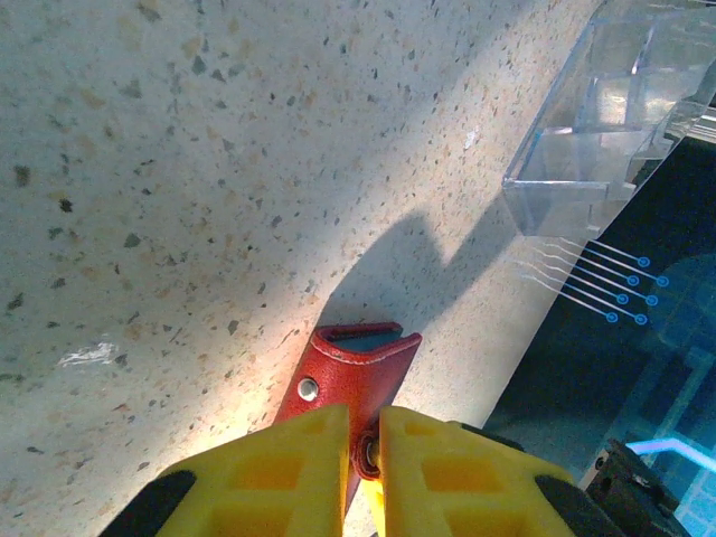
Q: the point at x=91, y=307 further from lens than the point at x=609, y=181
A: No
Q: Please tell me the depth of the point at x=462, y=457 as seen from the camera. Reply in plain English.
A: The distance from the camera to the point at x=462, y=457 is 2.7 in.
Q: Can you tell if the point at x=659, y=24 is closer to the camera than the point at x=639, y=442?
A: Yes
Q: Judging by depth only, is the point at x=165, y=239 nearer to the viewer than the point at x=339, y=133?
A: Yes
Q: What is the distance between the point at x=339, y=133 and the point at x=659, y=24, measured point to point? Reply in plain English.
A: Between the point at x=339, y=133 and the point at x=659, y=24, the distance is 7.9 in.
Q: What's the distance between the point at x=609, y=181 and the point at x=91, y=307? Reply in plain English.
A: In the real scene, the point at x=609, y=181 and the point at x=91, y=307 are separated by 8.8 in, point to point.
